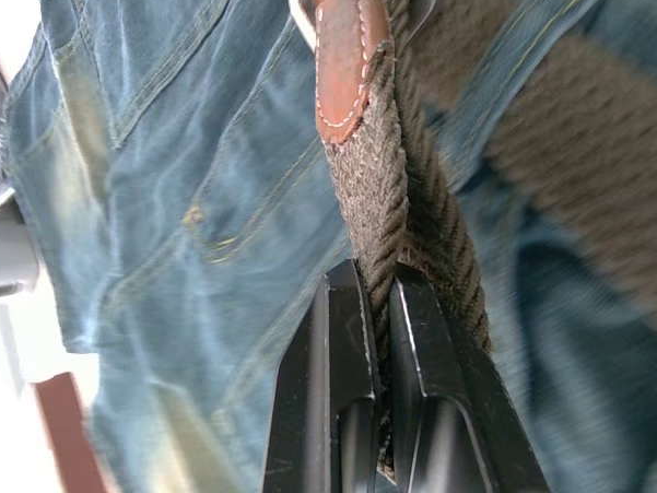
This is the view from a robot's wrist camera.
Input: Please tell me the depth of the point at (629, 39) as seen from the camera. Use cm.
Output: Roughly 9.5 centimetres from the viewpoint.
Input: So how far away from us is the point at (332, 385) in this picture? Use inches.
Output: 2.4 inches, roughly.
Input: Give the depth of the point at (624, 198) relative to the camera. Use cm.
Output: Looks like 9.8 centimetres.
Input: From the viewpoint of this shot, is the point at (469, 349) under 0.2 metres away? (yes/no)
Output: Yes.
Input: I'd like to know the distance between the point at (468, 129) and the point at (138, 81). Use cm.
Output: I'd say 21.0 centimetres.
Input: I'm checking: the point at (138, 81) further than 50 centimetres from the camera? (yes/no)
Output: No.
